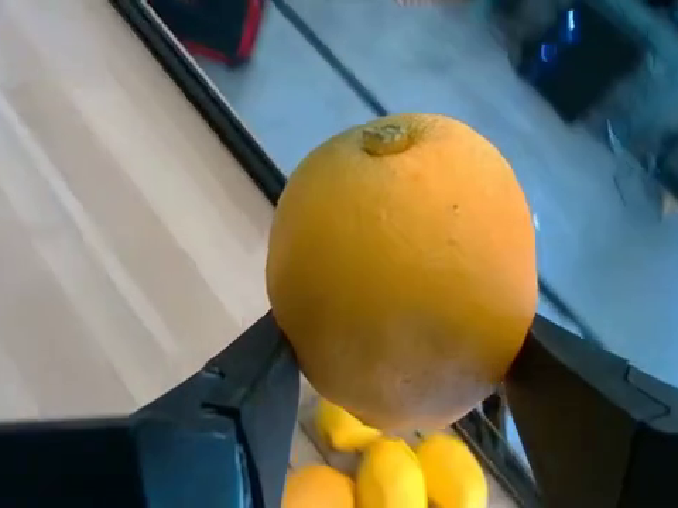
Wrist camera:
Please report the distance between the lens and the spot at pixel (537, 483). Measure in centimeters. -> 8.5 cm
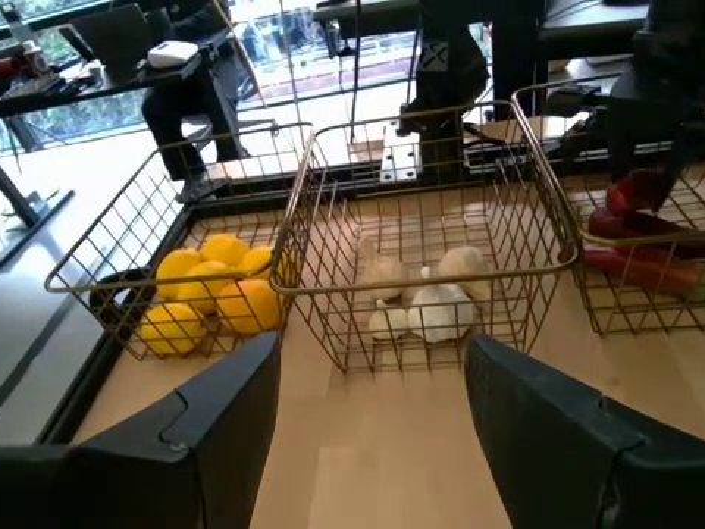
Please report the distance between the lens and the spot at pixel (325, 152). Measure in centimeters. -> 73.1 cm
